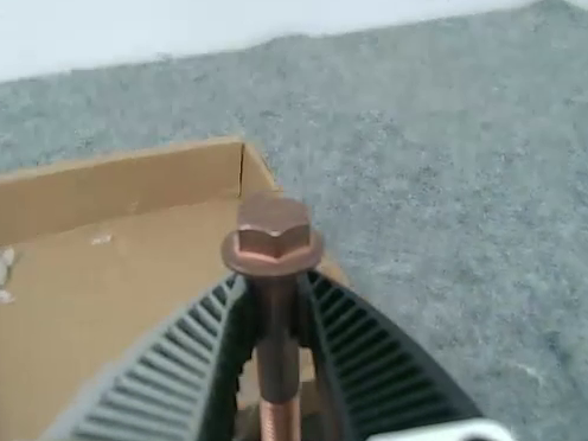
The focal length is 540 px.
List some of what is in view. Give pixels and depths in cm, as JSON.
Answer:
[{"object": "copper bolt", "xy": [273, 245], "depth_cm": 10.8}]

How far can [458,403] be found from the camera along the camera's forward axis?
82 millimetres

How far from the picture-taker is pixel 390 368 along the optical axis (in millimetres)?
91

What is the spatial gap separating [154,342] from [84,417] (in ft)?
0.06

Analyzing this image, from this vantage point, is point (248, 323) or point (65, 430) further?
point (248, 323)

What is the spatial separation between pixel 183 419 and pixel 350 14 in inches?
22.45

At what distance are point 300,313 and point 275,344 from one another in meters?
0.01

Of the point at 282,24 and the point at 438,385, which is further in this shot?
the point at 282,24

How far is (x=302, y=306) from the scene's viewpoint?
0.12 metres

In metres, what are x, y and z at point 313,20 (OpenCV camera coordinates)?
(0.021, -0.212, 0.567)

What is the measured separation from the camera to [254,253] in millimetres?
112

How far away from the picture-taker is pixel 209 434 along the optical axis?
0.274ft

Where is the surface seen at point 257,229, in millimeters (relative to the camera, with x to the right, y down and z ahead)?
(-7, 2, 109)

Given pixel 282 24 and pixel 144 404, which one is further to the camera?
pixel 282 24

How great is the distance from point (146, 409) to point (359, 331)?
0.130 feet

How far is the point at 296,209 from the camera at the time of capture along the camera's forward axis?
4.49 inches

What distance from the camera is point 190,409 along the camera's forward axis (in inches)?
3.29

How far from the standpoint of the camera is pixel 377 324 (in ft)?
0.34
